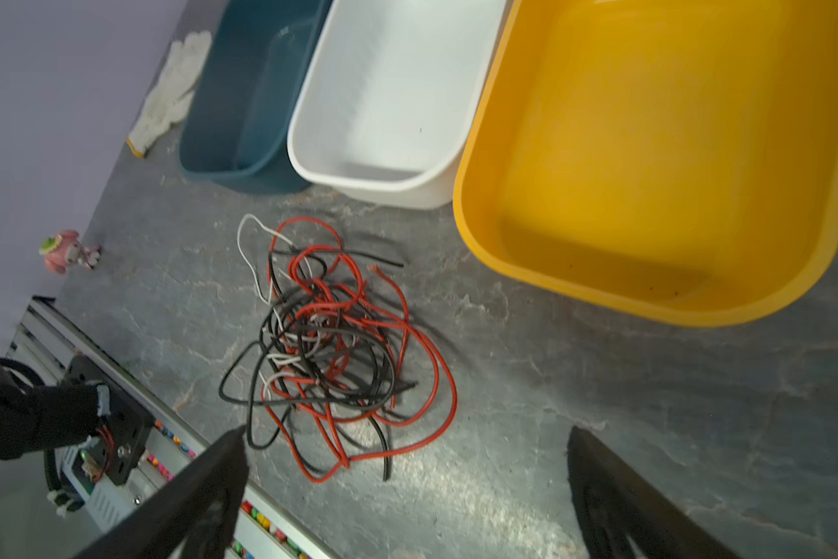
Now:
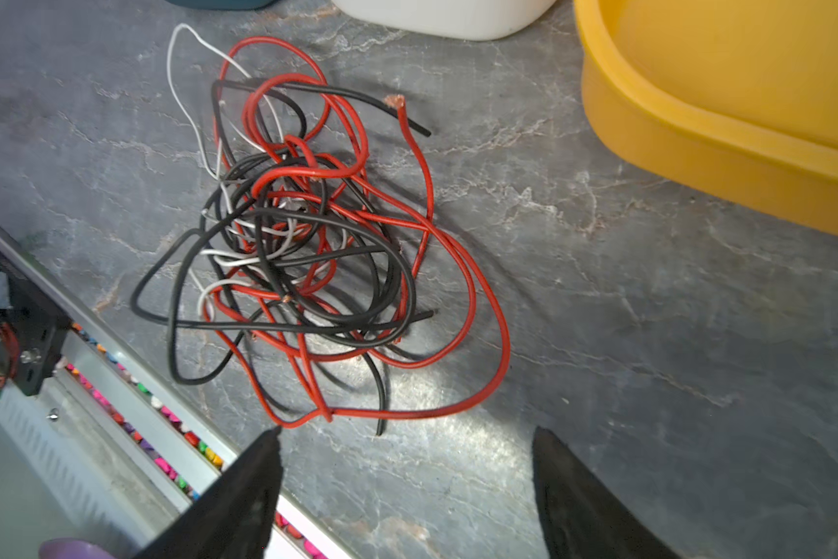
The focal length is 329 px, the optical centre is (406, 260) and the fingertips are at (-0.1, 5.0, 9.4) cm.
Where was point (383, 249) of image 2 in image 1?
[379, 343]
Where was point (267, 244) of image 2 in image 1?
[304, 346]
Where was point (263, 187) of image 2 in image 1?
[302, 312]
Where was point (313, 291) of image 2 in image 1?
[334, 375]
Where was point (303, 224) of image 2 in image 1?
[327, 332]
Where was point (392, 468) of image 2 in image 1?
[396, 508]
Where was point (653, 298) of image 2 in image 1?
[549, 360]
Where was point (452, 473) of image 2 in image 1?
[437, 505]
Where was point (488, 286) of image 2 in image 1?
[445, 362]
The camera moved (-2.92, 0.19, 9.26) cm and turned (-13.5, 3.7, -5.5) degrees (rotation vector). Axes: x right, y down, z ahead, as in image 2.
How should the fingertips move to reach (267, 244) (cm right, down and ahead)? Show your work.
Match in image 1: (304, 346)
Lens distortion: small, but non-square pixels can throw off triangulation
Depth ≈ 17.6 cm
Right of the camera = (x - centre x) * depth / focal length = (267 - 406) * 17.6 / 329 = -7.4 cm
Down from the camera = (y - centre y) * depth / focal length = (244 - 260) * 17.6 / 329 = -0.9 cm
Offset = (right, down, depth) - fingertips = (-7.4, -0.9, 17.6) - (-0.1, 5.0, 9.4) = (-7.3, -5.9, 8.2) cm
Between the fingers? no
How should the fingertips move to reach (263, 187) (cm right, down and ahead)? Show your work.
Match in image 1: (302, 312)
Lens distortion: small, but non-square pixels can throw off triangulation
Depth ≈ 16.6 cm
Right of the camera ≈ -7.2 cm
Down from the camera ≈ -3.4 cm
Offset = (right, down, depth) - fingertips = (-7.2, -3.4, 16.6) - (-0.1, 5.0, 9.4) = (-7.1, -8.4, 7.2) cm
Between the fingers? no
